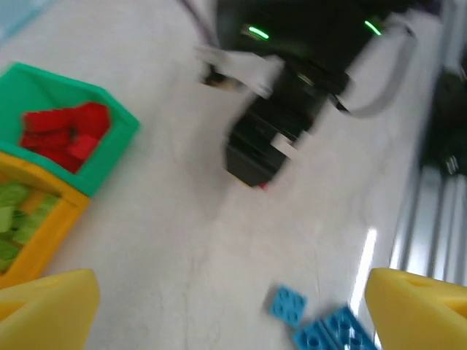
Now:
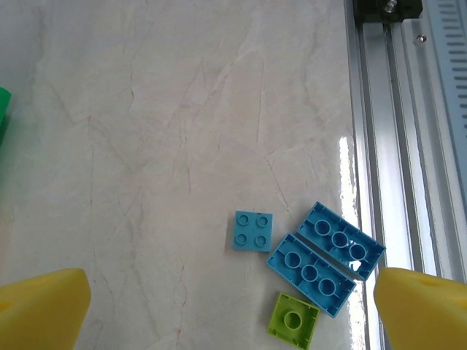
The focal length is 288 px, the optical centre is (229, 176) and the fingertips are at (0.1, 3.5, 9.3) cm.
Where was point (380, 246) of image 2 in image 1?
out of view
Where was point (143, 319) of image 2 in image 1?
[180, 340]
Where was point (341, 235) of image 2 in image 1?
[357, 336]
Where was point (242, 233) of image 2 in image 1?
[280, 304]
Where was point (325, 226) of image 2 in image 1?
[346, 323]
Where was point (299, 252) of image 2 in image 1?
[319, 337]
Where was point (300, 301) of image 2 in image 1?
out of view
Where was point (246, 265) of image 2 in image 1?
[273, 331]
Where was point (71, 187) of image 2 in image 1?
[158, 212]
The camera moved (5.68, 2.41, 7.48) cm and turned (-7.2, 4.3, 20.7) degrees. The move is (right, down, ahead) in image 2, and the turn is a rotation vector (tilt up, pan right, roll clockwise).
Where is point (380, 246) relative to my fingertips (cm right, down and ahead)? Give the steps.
Same point in image 1: out of view, so can't triangulate
Estimated depth ≈ 22.4 cm
Right of the camera ≈ 11.9 cm
Down from the camera ≈ 5.6 cm
From the fingertips = (right, down, depth) - fingertips = (11.9, 5.6, 22.4) - (0.1, 3.5, 9.3) = (11.8, 2.1, 13.1) cm
Would closing now pinch that exact spot? no
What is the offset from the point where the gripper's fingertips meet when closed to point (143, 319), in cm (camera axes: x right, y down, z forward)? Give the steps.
Same point in image 1: (180, 340)
Lens distortion: small
With the camera's turn undone = (180, 340) rotated by (7.2, -4.3, -20.7) degrees = (214, 307)
Disparity in x = 214 - 143 = 71 px
Pixels from centre = 214 - 229 = -15 px
Depth = (focal length · move right - pixels from centre · move ahead) / disparity = (288 · 5.68 - (-15) · 7.48) / 71 = (1635.84 - (-112.2)) / 71 = 1748.04 / 71 = 24.6 cm
Right of the camera ≈ -7.4 cm
Down from the camera ≈ 12.4 cm
From the fingertips = (right, down, depth) - fingertips = (-7.4, 12.4, 24.6) - (0.1, 3.5, 9.3) = (-7.5, 8.9, 15.3) cm
Would closing now pinch that exact spot? no
